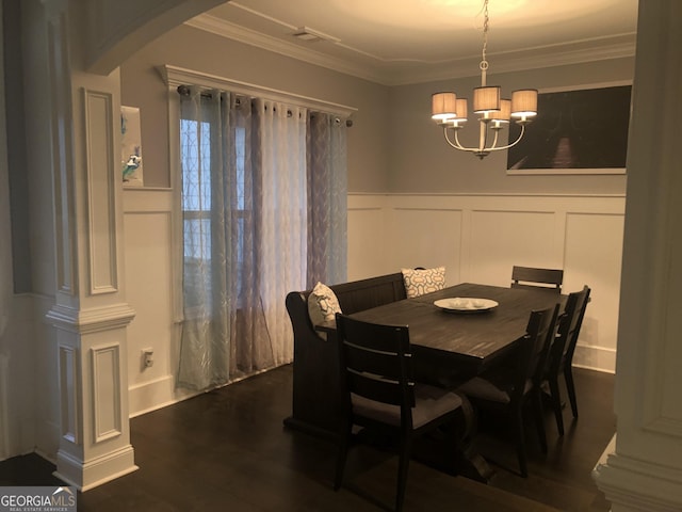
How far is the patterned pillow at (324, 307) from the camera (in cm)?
333.0
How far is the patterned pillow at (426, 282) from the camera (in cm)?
453.1
